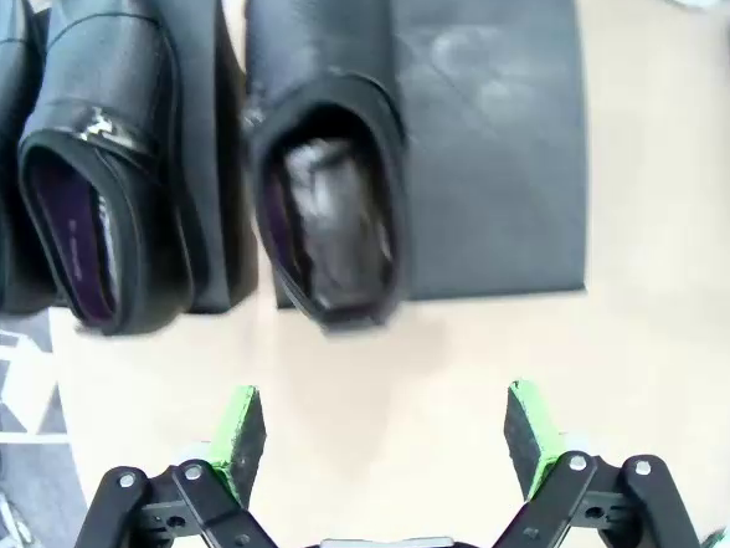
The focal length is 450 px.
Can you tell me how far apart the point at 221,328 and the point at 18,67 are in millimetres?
272

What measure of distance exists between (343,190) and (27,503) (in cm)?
223.6

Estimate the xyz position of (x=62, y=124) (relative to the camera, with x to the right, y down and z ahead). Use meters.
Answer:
(-0.160, -0.078, 0.190)

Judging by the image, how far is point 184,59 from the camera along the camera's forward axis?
257 mm

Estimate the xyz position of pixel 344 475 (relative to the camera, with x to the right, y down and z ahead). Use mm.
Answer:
(-18, 172, 358)

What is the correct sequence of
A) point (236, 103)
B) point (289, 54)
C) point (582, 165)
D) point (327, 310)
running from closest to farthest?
point (289, 54), point (327, 310), point (582, 165), point (236, 103)

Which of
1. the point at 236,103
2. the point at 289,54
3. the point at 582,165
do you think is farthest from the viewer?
the point at 236,103

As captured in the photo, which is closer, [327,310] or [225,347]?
[327,310]

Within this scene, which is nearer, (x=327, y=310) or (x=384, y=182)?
(x=384, y=182)

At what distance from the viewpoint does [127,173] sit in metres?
0.213

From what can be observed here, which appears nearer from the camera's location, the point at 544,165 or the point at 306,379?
the point at 544,165

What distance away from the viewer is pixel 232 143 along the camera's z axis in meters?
0.299

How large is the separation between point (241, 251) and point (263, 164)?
0.156m

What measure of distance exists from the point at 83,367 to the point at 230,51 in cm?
33.1

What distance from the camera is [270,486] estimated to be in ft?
1.197

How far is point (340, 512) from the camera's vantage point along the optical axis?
1.177 ft

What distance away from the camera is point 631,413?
332mm

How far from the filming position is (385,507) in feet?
1.163

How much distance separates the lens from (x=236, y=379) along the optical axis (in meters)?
0.366

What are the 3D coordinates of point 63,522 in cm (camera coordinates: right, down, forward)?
(-129.4, 106.8, 139.3)

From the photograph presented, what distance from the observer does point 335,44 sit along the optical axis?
183mm

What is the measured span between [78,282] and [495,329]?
303 mm

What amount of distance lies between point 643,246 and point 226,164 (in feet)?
1.111
